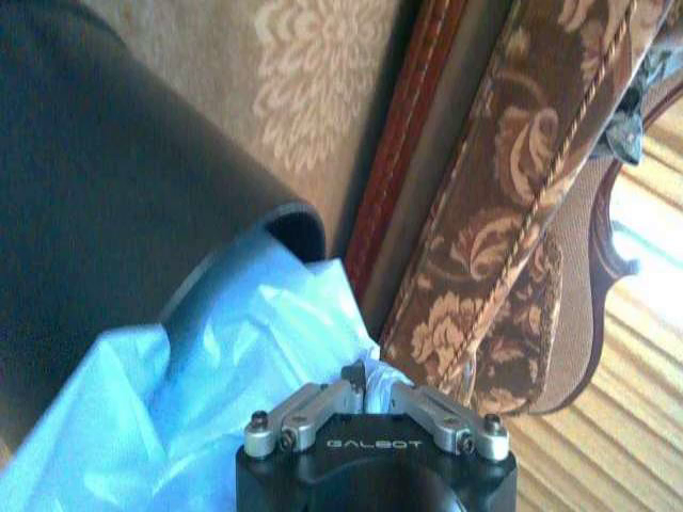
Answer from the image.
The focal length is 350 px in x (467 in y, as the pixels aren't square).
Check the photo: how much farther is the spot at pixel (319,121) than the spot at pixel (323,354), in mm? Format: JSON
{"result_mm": 511}

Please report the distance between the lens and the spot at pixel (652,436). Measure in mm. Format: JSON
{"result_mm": 2108}

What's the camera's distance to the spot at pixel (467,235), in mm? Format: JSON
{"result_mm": 718}

